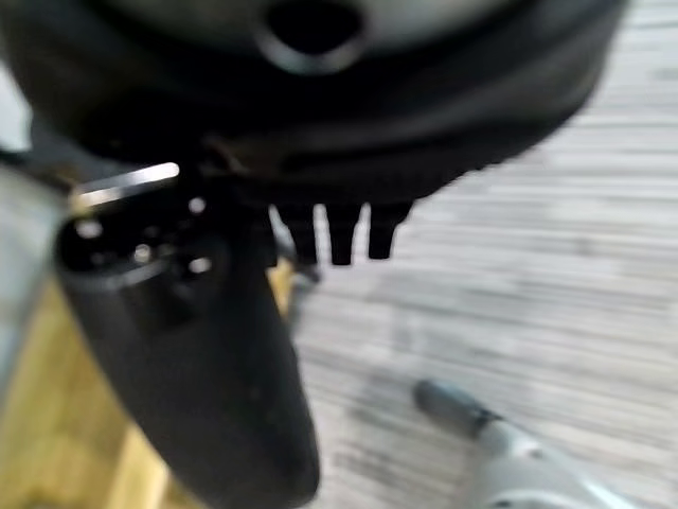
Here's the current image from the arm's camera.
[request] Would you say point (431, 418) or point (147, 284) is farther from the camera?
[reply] point (431, 418)
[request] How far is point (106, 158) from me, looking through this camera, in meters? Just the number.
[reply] 0.05
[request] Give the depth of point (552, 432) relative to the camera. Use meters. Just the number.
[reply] 0.47
